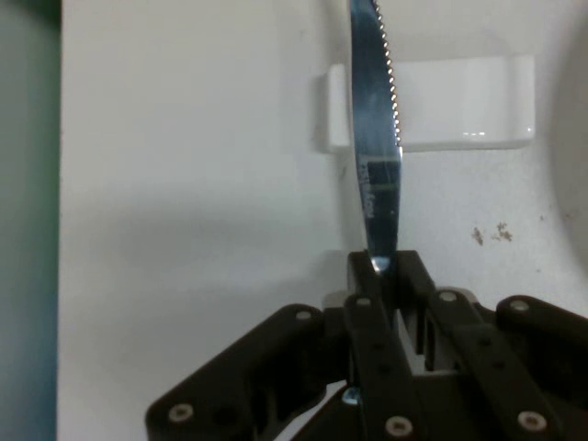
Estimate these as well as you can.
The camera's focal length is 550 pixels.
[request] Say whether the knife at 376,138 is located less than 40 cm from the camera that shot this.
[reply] yep
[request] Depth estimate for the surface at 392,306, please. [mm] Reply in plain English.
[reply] The camera sees the surface at 392,306 at a depth of 191 mm.
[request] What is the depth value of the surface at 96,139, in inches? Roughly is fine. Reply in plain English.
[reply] The surface at 96,139 has a depth from the camera of 10 in.
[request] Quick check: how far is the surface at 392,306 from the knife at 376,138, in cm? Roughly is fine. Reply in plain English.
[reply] The surface at 392,306 and the knife at 376,138 sit about 6 cm from each other.
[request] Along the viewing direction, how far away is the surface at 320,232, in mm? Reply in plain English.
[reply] The estimated depth of the surface at 320,232 from the camera is 227 mm.
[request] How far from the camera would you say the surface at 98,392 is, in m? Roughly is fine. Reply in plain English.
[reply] Looking through the camera, the surface at 98,392 is about 0.24 m away.
